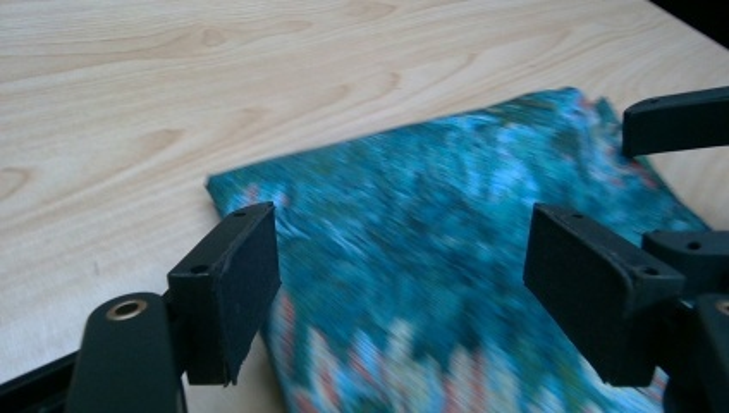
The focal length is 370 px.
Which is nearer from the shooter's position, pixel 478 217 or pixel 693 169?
pixel 478 217

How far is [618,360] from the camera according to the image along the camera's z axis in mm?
65

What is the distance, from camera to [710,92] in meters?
0.15

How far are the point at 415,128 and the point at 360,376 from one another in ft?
0.31

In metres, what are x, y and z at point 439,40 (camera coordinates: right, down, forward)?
(0.048, -0.107, 0.239)

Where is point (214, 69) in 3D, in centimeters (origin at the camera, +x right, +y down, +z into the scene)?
(-7.3, -6.6, 17.9)

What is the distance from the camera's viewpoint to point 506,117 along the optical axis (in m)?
0.16

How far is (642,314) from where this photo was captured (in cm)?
6.2

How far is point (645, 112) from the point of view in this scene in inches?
6.03

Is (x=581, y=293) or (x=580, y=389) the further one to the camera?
(x=580, y=389)

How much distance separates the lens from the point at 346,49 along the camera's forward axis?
21.2 cm

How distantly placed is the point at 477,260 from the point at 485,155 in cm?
4.4

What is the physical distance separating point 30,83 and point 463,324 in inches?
7.52

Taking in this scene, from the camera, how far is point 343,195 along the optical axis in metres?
0.13

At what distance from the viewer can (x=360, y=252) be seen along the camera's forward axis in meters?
0.12

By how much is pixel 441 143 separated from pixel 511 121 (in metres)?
0.04

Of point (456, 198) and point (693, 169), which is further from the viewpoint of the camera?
point (693, 169)

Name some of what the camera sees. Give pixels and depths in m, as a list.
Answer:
- cloth (446, 258): 0.125 m
